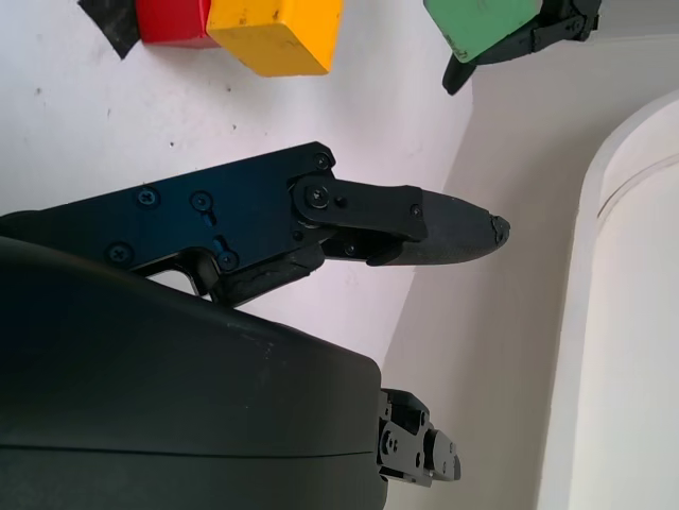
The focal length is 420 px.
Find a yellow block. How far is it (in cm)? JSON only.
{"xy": [281, 37], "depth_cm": 19.2}
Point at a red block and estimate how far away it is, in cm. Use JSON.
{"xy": [168, 21], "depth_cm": 20.8}
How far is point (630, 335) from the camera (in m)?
0.802
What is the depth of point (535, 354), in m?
0.821
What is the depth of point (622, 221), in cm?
94.8
